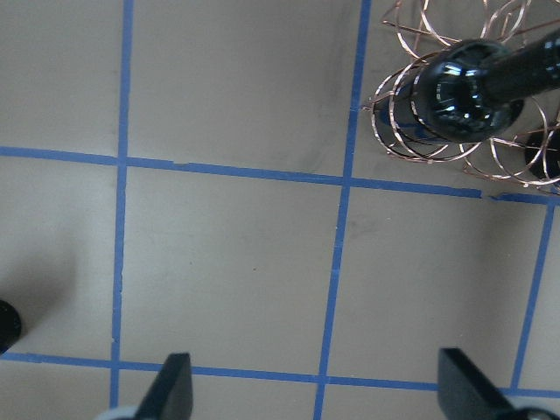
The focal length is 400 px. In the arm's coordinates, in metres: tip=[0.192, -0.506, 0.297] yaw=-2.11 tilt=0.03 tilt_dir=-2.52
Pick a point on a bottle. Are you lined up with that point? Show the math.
Bottle: pixel (461, 96)
Where the gripper would land: (287, 234)
Error right in the picture ≈ 0.112 m
Error up in the picture ≈ 0.121 m
Picture right, in the arm's axes = (cos(yaw), sin(yaw)) = (cos(-2.11), sin(-2.11)) = (-0.513, -0.858)
Picture up, in the arm's axes = (-sin(yaw), cos(yaw)) = (0.858, -0.513)
Move = error right × picture right + error up × picture up = 0.112 × (-0.513, -0.858) + 0.121 × (0.858, -0.513) = (0.046, -0.158) m
New position = tip + move = (0.192, -0.506) + (0.046, -0.158) = (0.238, -0.664) m
Length of the move = √(0.046² + (-0.158)²) = 0.165 m
Lined up (within 0.02 m)? 0.165 ≥ 0.02, so no
